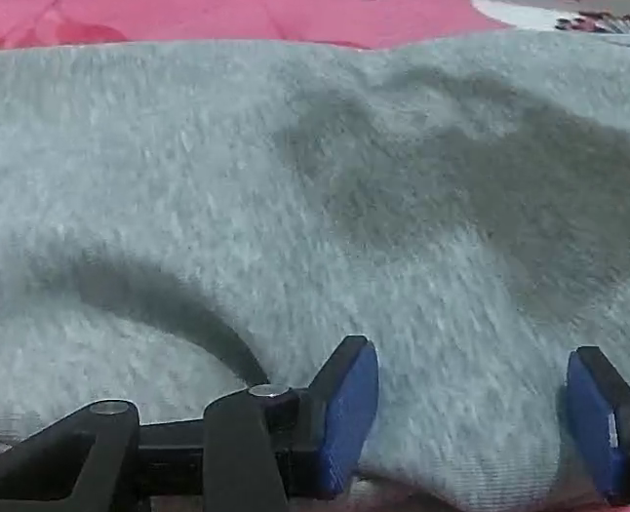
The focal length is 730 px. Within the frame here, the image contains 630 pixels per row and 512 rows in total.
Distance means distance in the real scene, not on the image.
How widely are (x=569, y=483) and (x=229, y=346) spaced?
0.253ft

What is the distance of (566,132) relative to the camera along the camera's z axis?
0.244m

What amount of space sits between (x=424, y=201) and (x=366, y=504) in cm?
9.1

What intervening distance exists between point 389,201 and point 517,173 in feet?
0.166

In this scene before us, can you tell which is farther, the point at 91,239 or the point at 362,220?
the point at 362,220

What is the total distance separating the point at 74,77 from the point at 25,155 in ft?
0.197

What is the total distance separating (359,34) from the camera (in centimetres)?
43.2

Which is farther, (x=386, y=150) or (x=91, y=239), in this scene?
(x=386, y=150)

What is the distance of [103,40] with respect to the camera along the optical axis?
401mm

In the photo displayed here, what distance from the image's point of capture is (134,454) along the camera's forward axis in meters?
0.092

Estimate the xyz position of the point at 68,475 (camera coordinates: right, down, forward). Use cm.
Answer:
(-3.3, 2.8, 8.9)

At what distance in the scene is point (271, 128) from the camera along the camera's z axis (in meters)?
0.231

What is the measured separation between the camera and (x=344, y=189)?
0.203 metres

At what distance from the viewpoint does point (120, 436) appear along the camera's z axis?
0.306 ft

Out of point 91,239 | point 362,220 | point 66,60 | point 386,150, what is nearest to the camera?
point 91,239

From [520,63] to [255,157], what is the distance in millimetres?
143

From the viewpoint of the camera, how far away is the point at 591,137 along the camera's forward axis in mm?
243

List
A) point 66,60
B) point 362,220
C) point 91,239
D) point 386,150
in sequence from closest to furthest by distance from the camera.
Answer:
point 91,239 < point 362,220 < point 386,150 < point 66,60

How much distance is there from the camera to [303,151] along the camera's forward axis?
219 mm

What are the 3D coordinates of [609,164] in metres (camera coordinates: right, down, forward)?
(0.100, -0.031, 0.233)

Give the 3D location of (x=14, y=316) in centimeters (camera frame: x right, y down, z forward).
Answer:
(-6.8, 1.4, 15.3)
